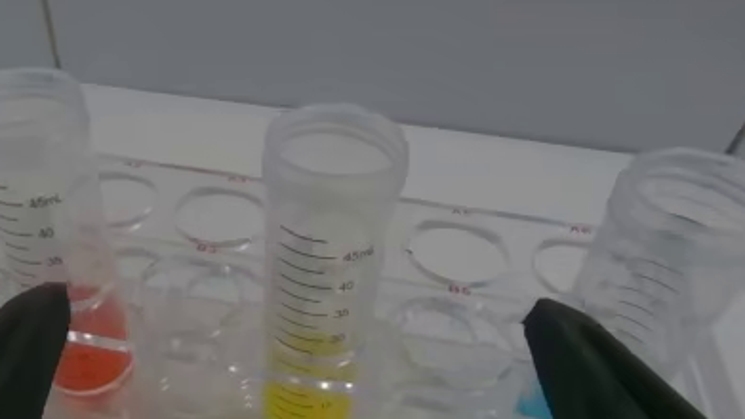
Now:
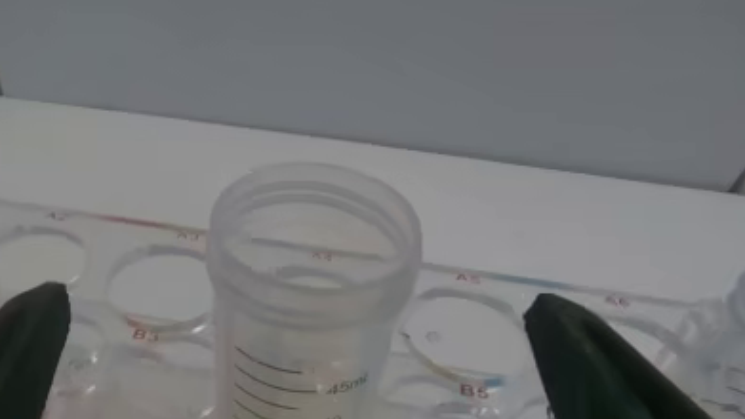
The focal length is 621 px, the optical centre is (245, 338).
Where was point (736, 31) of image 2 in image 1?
[718, 17]
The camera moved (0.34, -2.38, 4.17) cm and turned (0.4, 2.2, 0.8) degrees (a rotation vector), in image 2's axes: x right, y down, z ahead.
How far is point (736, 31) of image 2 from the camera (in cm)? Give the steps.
Same point in image 1: (718, 17)
Lens distortion: too large to triangulate
Depth by eye: about 25.9 cm
